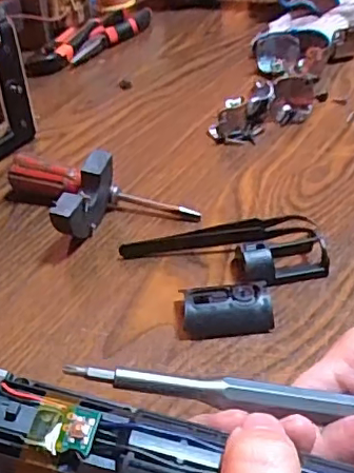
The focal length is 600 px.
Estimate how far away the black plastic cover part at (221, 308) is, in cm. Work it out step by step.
Edges: (179, 316), (273, 308)
Physical span across the line of sight ≈ 4.7 cm
Span in the image = √((273 - 179)² + (316 - 308)²) = 94 px
Depth = focal length · physical span / span in the image = 600 · 4.7 / 94 = 30.0 cm
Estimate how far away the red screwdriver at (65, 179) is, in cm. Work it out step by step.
Edges: (8, 171), (198, 220)
Physical span across the line of sight ≈ 13.0 cm
Span in the image = √((198 - 8)² + (220 - 171)²) = 196 px
Depth = focal length · physical span / span in the image = 600 · 13.0 / 196 = 39.8 cm
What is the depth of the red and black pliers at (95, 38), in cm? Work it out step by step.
Edges: (26, 71), (149, 8)
Physical span across the line of sight ≈ 15.1 cm
Span in the image = √((149 - 26)² + (71 - 8)²) = 138 px
Depth = focal length · physical span / span in the image = 600 · 15.1 / 138 = 65.7 cm
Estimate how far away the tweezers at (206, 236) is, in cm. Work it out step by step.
Edges: (119, 248), (313, 223)
Physical span across the line of sight ≈ 11.4 cm
Span in the image = √((313 - 119)² + (248 - 223)²) = 196 px
Depth = focal length · physical span / span in the image = 600 · 11.4 / 196 = 34.9 cm
